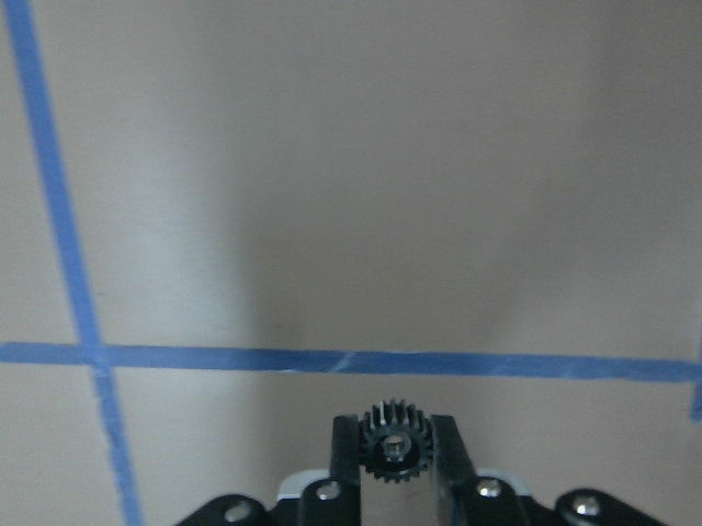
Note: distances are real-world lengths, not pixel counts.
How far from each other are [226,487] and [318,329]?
0.296ft

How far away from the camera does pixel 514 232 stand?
186 millimetres

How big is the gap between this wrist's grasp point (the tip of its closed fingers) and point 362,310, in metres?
0.056

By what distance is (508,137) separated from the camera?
6.95 inches

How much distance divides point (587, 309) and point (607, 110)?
0.072 metres

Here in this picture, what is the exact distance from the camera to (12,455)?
235 mm

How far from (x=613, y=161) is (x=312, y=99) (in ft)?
0.351

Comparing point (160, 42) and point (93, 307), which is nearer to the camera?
point (160, 42)

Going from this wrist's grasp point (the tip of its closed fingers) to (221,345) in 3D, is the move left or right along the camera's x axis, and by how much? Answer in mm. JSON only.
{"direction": "left", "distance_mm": 67}

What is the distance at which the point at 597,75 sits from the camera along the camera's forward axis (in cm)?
16.8

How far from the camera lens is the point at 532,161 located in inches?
7.01

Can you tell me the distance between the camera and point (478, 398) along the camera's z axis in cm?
20.6

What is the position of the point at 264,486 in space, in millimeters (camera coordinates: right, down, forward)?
(-40, 99, 227)

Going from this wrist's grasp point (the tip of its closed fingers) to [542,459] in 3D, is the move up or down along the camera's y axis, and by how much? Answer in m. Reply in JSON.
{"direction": "down", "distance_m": 0.024}

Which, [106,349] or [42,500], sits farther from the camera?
[42,500]

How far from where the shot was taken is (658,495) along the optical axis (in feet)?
0.694

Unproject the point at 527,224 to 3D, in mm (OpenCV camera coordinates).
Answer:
(63, -15, 184)

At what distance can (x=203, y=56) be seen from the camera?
0.583 ft

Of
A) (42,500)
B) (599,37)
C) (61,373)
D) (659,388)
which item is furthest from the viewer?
(42,500)

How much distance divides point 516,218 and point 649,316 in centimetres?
6.4

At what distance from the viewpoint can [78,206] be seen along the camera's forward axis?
198mm

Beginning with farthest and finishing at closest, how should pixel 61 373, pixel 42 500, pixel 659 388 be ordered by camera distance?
pixel 42 500
pixel 61 373
pixel 659 388

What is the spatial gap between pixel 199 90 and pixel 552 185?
5.11 inches

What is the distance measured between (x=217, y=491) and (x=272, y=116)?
0.167 meters

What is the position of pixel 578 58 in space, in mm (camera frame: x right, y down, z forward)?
(74, -68, 168)

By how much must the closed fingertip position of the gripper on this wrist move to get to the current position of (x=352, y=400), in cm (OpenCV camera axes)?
(-1.3, -0.1, 5.1)

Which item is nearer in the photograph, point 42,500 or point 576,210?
point 576,210
